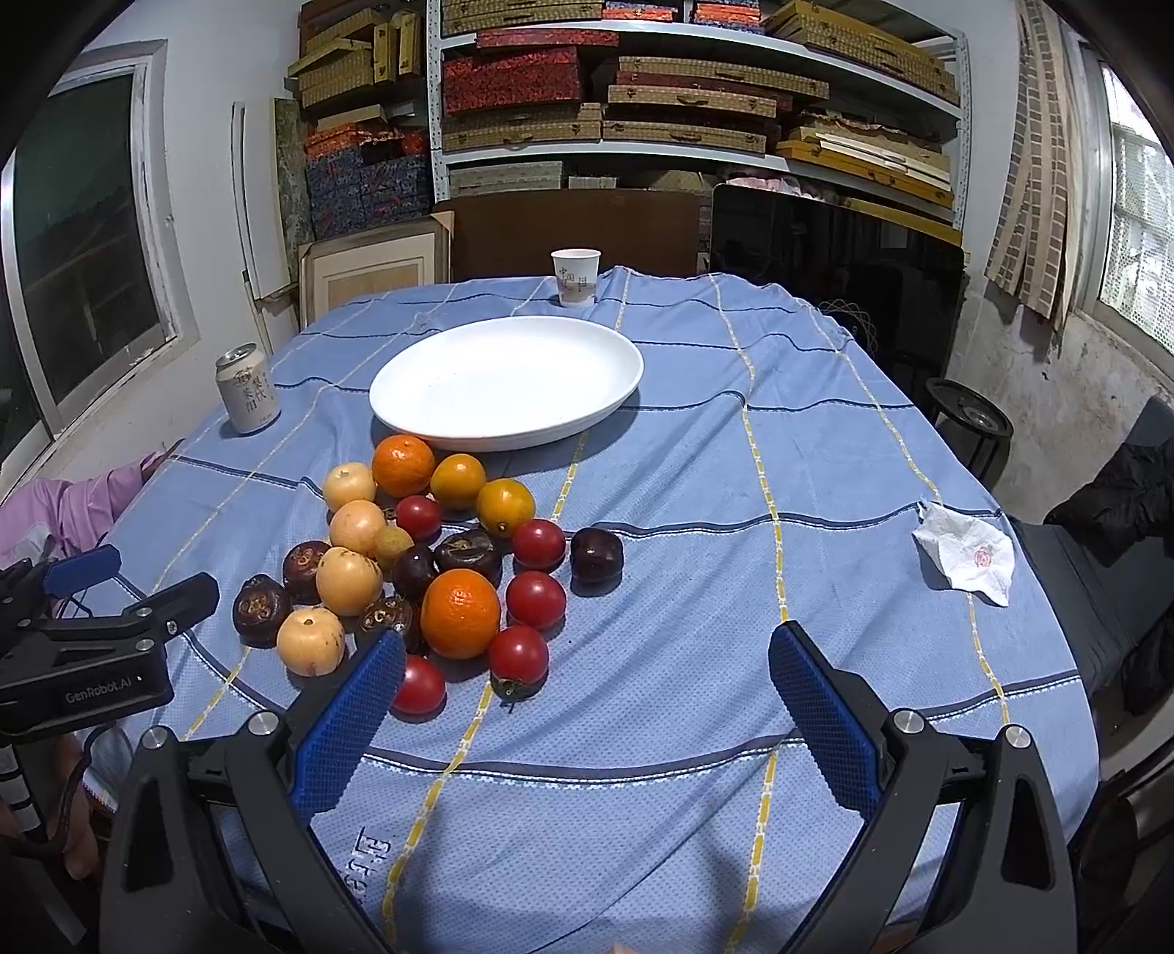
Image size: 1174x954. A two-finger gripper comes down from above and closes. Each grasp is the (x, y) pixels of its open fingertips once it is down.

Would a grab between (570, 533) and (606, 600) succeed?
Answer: No

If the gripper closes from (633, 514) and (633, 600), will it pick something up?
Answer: No

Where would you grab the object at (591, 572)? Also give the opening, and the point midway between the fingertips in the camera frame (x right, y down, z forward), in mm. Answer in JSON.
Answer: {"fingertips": [[596, 611], [598, 522]], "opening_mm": 69, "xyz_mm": [4, 36, 260]}

